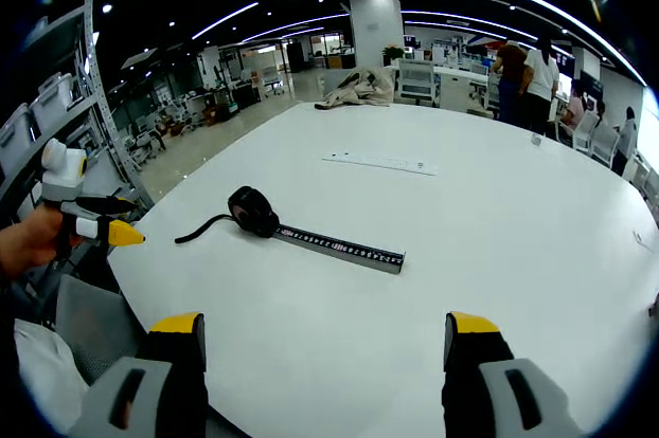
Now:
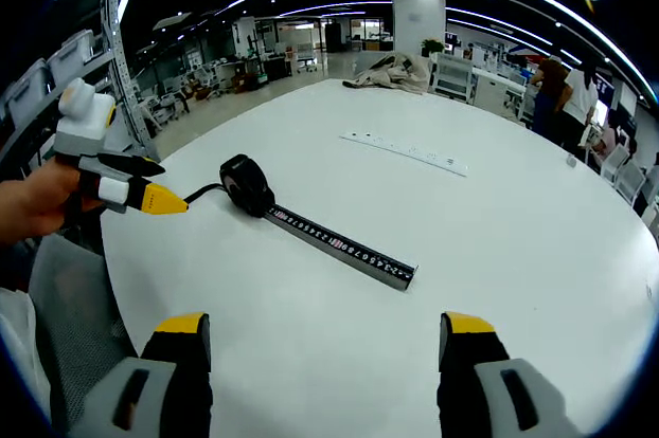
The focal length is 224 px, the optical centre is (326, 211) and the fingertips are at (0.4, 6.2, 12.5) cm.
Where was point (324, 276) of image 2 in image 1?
[327, 275]
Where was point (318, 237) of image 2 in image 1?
[322, 245]
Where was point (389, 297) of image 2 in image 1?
[384, 283]
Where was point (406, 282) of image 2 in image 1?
[398, 266]
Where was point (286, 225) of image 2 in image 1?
[293, 240]
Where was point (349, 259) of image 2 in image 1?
[349, 257]
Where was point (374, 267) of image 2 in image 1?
[371, 259]
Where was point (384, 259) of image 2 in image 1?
[378, 252]
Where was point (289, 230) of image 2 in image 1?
[296, 243]
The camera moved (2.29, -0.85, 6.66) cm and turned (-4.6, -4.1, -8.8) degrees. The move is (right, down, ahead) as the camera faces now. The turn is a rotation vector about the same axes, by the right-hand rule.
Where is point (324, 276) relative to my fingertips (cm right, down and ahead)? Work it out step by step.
Match in image 1: (327, 275)
Lens distortion: small
Without the rotation = (327, 275) rotated by (4.6, 4.1, 8.8) degrees = (335, 257)
Parallax in y = 257 - 276 = -19 px
Pixels from centre = 257 - 211 = 46 px
Depth = (focal length * move down - pixels from centre * move ahead) / parallax = (224 * (-0.85) - 46 * 6.66) / (-19) = (-190.4 - 306.36) / (-19) = -496.76 / (-19) = 26.1 cm
Right of the camera: about -0.2 cm
Down from the camera: about 7.8 cm
Offset = (right, down, depth) - fingertips = (-0.2, 7.8, 26.1) - (0.4, 6.2, 12.5) = (-0.6, 1.6, 13.6) cm
Would closing now pinch that exact spot? no
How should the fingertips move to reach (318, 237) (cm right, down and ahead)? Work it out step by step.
Match in image 1: (322, 245)
Lens distortion: small
Without the rotation = (322, 245) rotated by (4.6, 4.1, 8.8) degrees = (334, 227)
Parallax in x = 334 - 318 = 16 px
Pixels from centre = 334 - 326 = 8 px
Depth = (focal length * move right - pixels from centre * move ahead) / parallax = (224 * 2.29 - 8 * 6.66) / 16 = (512.96 - 53.28) / 16 = 459.68 / 16 = 28.7 cm
Right of the camera = (x - centre x) * depth / focal length = (318 - 326) * 28.7 / 224 = -1.0 cm
Down from the camera = (y - centre y) * depth / focal length = (237 - 211) * 28.7 / 224 = 3.3 cm
Offset = (right, down, depth) - fingertips = (-1.0, 3.3, 28.7) - (0.4, 6.2, 12.5) = (-1.4, -2.9, 16.2) cm
Would closing now pinch that exact spot? no
